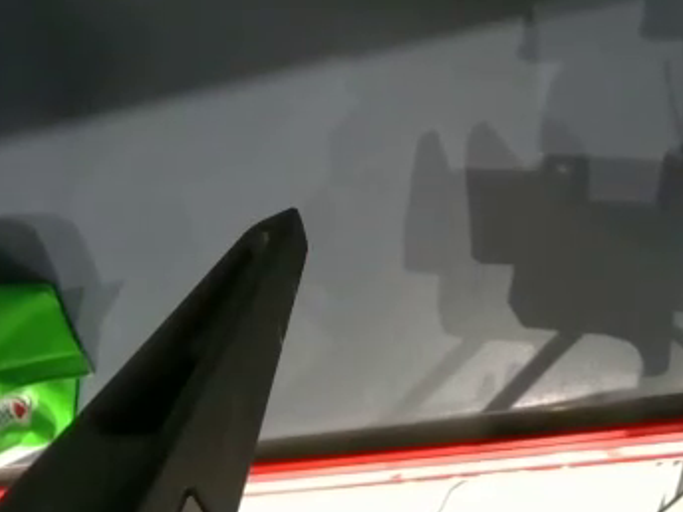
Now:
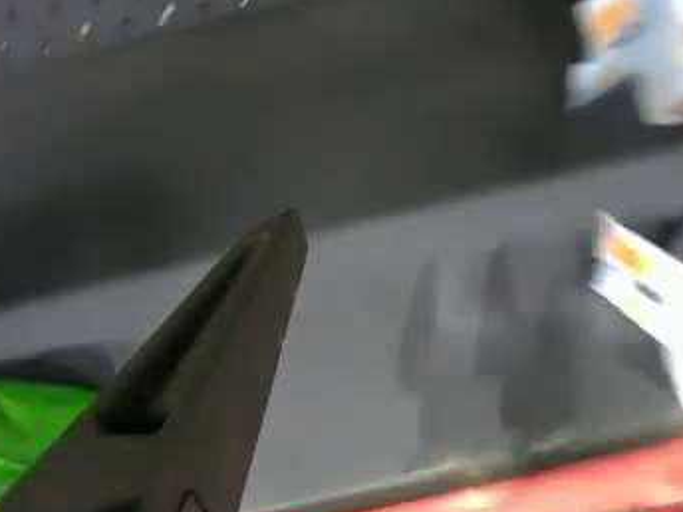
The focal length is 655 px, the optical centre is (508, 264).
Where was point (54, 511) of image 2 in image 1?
on the gripper
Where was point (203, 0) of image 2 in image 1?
out of view
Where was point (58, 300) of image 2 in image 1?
out of view
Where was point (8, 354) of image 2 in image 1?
out of view
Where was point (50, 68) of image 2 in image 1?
out of view
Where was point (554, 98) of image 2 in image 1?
out of view
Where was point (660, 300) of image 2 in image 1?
out of view
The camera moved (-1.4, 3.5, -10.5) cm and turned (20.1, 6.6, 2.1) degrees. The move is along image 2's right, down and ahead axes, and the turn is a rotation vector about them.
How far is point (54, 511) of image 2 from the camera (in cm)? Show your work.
In image 1: it moves with the camera, so can't triangulate
Depth ≈ 6.9 cm
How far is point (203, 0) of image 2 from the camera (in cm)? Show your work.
In image 1: out of view, so can't triangulate
Depth ≈ 38.6 cm
